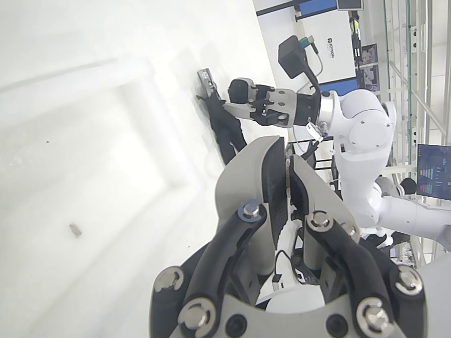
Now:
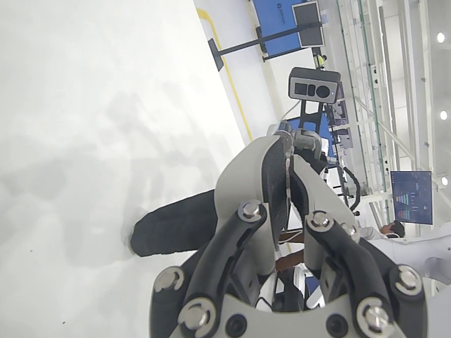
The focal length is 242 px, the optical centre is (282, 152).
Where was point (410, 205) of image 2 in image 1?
[434, 180]
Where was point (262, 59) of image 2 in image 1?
[295, 18]
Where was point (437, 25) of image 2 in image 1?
out of view
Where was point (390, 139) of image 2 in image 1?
[423, 110]
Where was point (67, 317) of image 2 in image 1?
[185, 244]
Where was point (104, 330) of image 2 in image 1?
hidden
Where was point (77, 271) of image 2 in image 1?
[189, 216]
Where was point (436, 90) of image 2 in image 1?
out of view
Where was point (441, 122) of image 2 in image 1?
out of view
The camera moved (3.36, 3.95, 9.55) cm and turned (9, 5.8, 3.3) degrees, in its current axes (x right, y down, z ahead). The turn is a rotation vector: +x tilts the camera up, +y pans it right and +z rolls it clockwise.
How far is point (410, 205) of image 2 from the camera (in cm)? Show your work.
In image 1: (434, 180)
Lens distortion: small
With the camera's turn undone = (434, 180) rotated by (-9, -5.8, -3.3) degrees = (408, 209)
Disparity in y = 209 − 205 = 4 px, too small to triangulate
Depth ≈ 330.3 cm
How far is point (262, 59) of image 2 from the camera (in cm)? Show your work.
In image 1: (295, 18)
Lens distortion: small
With the camera's turn undone = (295, 18) rotated by (-9, -5.8, -3.3) degrees = (264, 64)
Disparity in y = 64 − 59 = 5 px, too small to triangulate
Depth ≈ 414.0 cm
